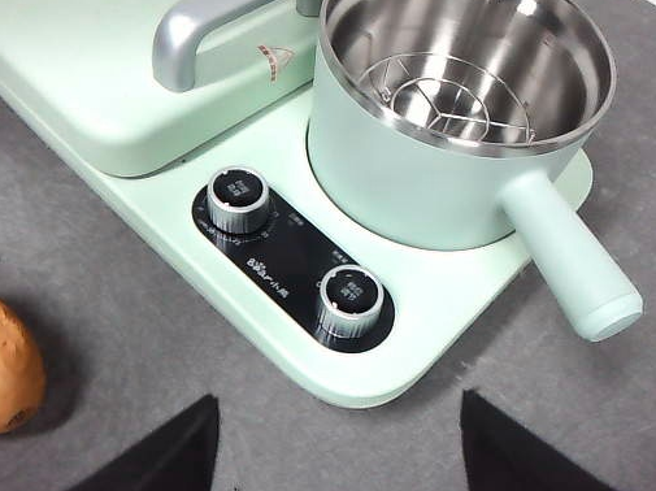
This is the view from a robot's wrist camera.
(1) Left or right: which direction should I push the lid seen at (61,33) to widen its gap from the photo's centre line?
Solution: left
(2) If the arm swaps the places of the lid and the knob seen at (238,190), which way does the knob travel in the image, left or right?
Solution: left
